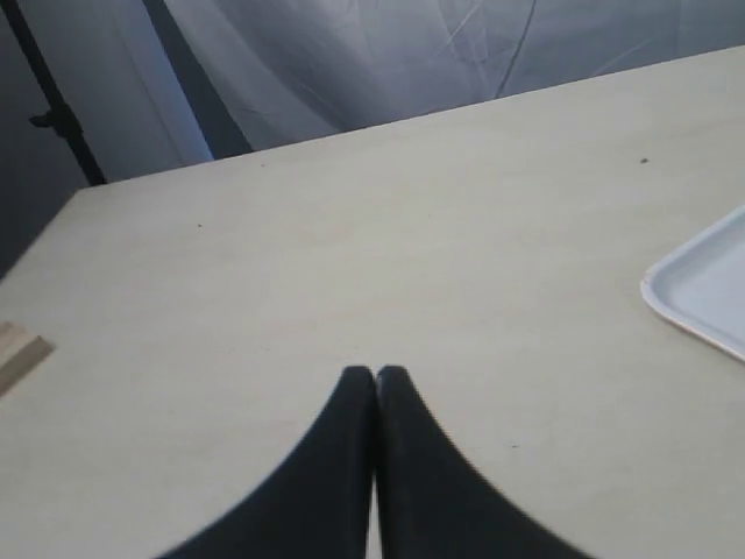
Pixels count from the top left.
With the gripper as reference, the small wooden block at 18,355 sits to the left.
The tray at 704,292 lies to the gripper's right.
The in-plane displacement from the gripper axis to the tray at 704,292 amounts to 19 centimetres to the right and 7 centimetres down.
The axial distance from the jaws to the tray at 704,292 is 21 centimetres.
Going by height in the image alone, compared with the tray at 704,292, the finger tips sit lower.
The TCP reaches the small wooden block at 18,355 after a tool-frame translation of 26 centimetres to the left, 15 centimetres down and 27 centimetres forward.
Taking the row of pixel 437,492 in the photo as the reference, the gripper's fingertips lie above it.
